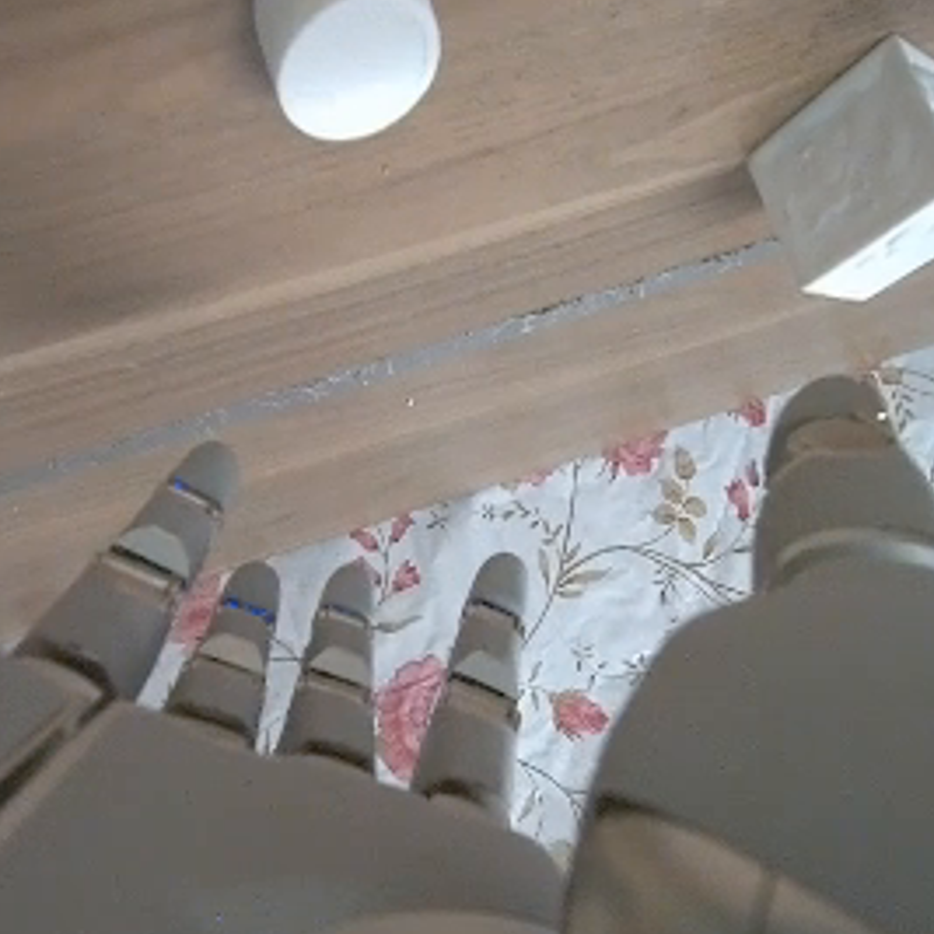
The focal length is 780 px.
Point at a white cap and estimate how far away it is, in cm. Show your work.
Pixel: (341, 5)
Endpoints: (262, 51), (430, 1)
Span in the image = √((430 − 262)² + (51 − 1)²) = 175 px
True span ≈ 3.6 cm
Distance from the camera = focal length × true span / span in the image = 780 × 3.6 / 175 = 16.0 cm
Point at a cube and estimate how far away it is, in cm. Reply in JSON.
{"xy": [876, 173], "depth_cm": 25.4}
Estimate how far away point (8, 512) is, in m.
0.365
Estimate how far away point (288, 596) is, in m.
0.598
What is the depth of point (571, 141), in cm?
24.6
